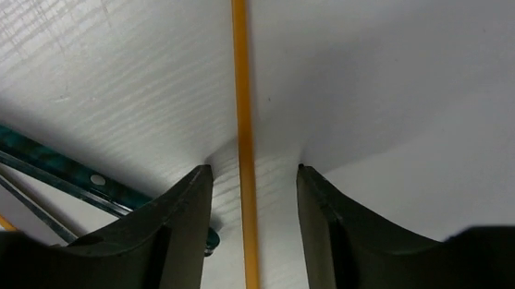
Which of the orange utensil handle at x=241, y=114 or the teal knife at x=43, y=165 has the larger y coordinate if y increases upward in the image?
the orange utensil handle
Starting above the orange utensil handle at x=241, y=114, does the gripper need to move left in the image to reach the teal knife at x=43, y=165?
yes
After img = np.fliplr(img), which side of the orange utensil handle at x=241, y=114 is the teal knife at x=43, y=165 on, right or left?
right
